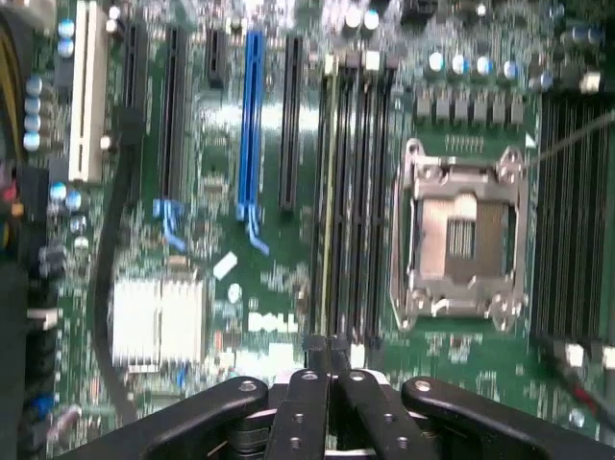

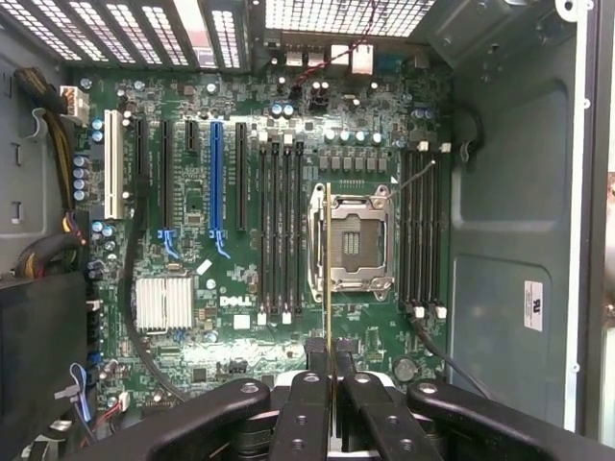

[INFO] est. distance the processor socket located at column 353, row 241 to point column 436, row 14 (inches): 7.1
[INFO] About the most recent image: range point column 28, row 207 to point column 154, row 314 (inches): 4.8
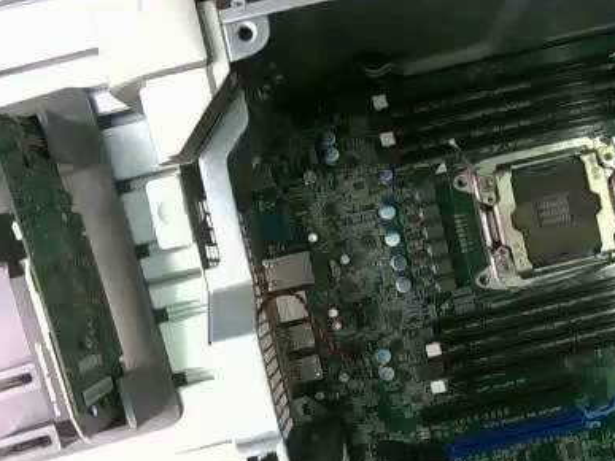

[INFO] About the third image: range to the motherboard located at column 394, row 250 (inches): 13.8
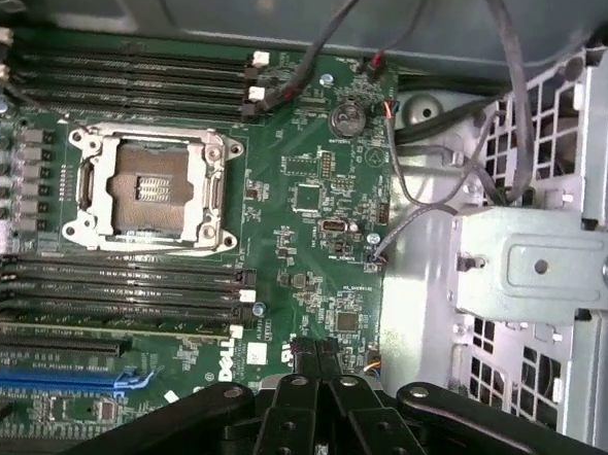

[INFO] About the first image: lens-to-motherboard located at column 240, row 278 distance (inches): 7.9
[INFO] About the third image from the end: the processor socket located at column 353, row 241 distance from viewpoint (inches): 13.1
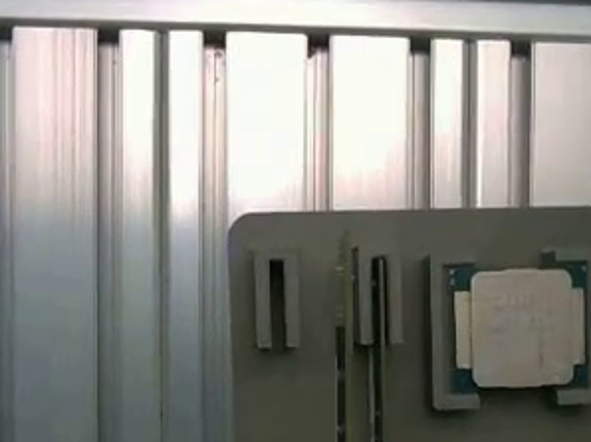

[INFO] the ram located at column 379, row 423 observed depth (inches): 10.8
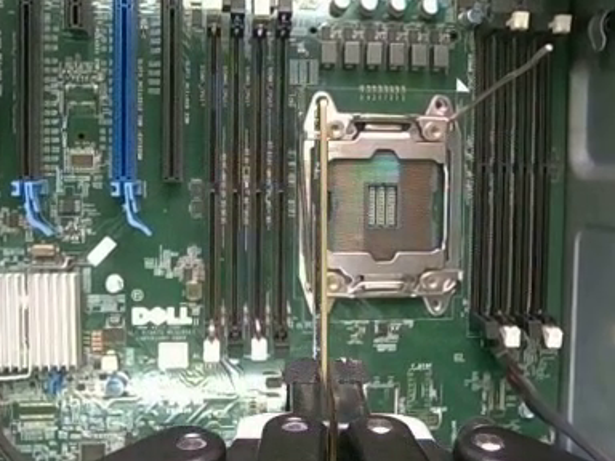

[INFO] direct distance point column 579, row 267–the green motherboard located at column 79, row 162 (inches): 9.3
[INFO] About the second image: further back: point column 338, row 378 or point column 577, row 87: point column 577, row 87
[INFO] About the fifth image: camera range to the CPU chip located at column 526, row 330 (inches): 11.1
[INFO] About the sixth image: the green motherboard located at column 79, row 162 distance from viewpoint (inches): 10.8
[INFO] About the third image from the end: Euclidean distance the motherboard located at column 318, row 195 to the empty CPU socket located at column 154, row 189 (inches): 3.9
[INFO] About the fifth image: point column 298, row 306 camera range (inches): 10.7
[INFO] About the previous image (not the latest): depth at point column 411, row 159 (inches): 12.2
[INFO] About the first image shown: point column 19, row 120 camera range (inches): 7.4
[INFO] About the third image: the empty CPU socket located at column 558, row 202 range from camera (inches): 13.4
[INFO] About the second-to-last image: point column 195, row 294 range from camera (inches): 11.7
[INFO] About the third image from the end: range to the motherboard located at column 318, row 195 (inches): 9.8
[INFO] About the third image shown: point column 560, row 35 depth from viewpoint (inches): 13.3
